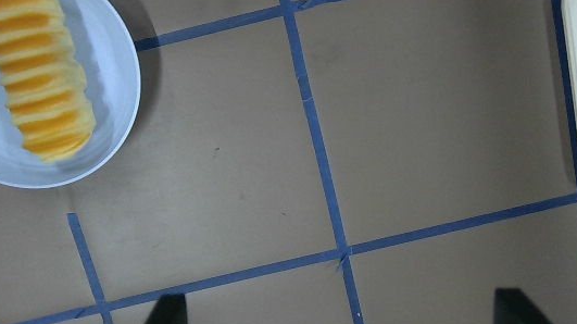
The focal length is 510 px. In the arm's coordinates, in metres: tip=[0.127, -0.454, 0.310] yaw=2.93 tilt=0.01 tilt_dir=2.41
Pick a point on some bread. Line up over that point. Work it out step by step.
Bread: pixel (38, 72)
Where the gripper would land: (311, 143)
Offset right in the picture ~ -0.227 m
Offset up in the picture ~ 0.073 m
Picture right, in the arm's axes = (cos(yaw), sin(yaw)) = (cos(2.93), sin(2.93)) = (-0.978, 0.210)
Picture up, in the arm's axes = (-sin(yaw), cos(yaw)) = (-0.210, -0.978)
Move = offset right * picture right + offset up * picture up = -0.227 * (-0.978, 0.210) + 0.073 * (-0.210, -0.978) = (0.207, -0.119) m
New position = tip + move = (0.127, -0.454) + (0.207, -0.119) = (0.334, -0.573) m
Distance to move = sqrt(0.207**2 + (-0.119)**2) = 0.239 m
Lined up already (within 0.02 m)? 0.239 >= 0.02, so no
